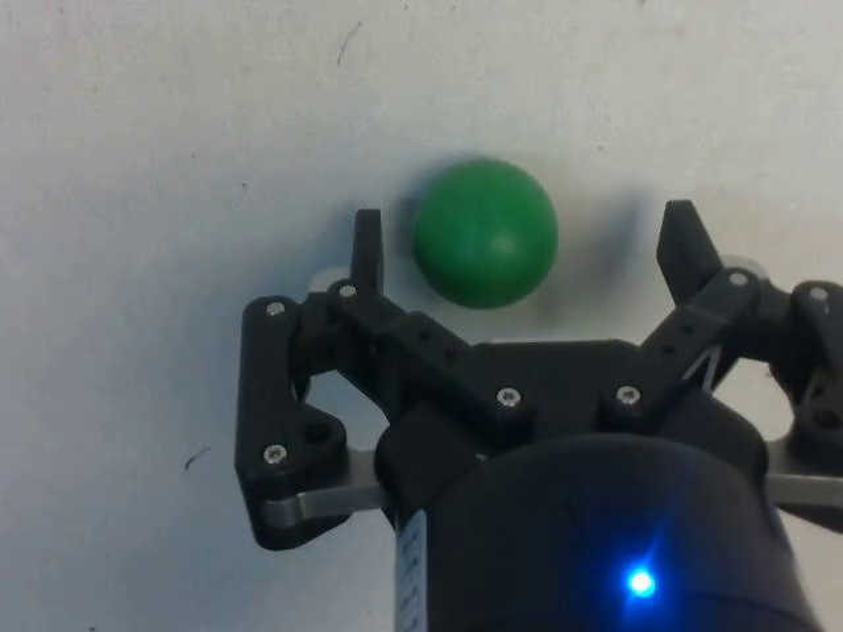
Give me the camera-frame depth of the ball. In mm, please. Approx. 218 millimeters.
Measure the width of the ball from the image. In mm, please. Approx. 41 millimeters.
